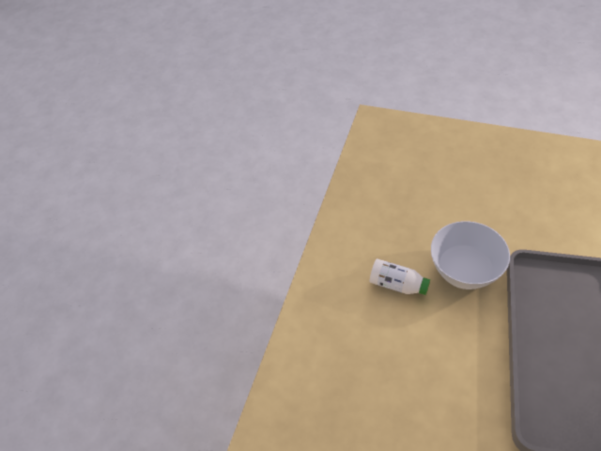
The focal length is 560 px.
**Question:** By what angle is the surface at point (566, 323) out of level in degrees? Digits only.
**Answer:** 0

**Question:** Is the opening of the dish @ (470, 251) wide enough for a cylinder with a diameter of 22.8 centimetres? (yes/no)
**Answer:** no

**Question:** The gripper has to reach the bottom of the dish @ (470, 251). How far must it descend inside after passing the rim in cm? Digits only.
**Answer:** 4.8

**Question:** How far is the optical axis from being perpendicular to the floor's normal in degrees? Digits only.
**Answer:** 52

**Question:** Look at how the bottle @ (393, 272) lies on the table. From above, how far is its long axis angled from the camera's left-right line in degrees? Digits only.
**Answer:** 23

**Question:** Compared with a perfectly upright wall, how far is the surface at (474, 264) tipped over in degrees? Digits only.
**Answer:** 90

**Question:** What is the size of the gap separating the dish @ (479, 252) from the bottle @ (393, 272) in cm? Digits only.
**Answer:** 2.0

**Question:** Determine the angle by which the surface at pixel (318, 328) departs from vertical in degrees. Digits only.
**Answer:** 90

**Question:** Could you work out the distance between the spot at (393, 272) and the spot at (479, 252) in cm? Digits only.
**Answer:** 18.4

